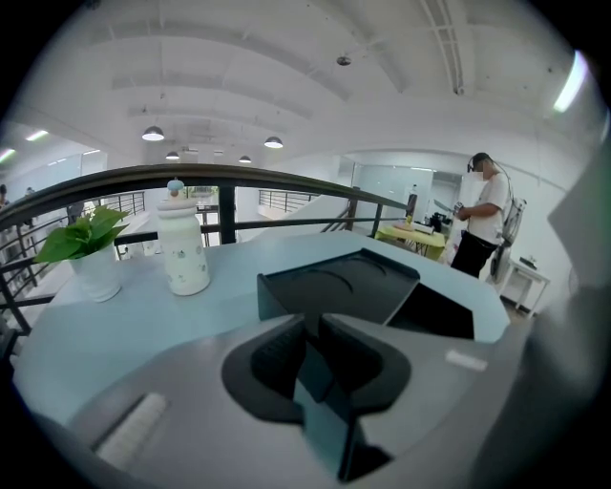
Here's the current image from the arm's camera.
Roughly how far is pixel (x=316, y=201) from pixel (x=401, y=127) in the actual scene? In feet, please.
roughly 8.0 ft
Roughly how far is pixel (x=213, y=260) from pixel (x=434, y=163) in the actual scene? In feet, please.
roughly 16.8 ft
Roughly how far is pixel (x=383, y=185) from pixel (x=233, y=205) in the actual scene? In feet, please.
roughly 17.0 ft
How far is pixel (x=316, y=201) from where the picture was taken? In feet, please.
roughly 9.3 ft
